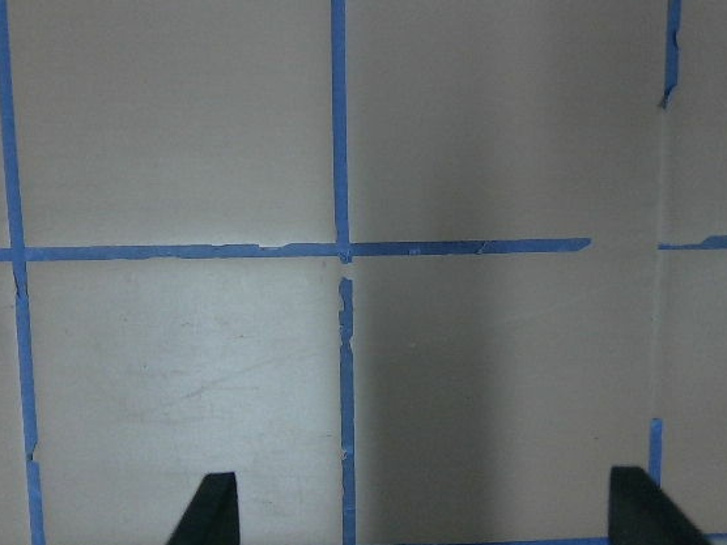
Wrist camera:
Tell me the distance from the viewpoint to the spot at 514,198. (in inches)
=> 17.7in.
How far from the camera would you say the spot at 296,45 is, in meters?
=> 0.434m.
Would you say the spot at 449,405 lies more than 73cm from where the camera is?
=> No.
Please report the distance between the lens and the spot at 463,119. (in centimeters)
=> 44.2cm.
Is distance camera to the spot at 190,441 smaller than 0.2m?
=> No.
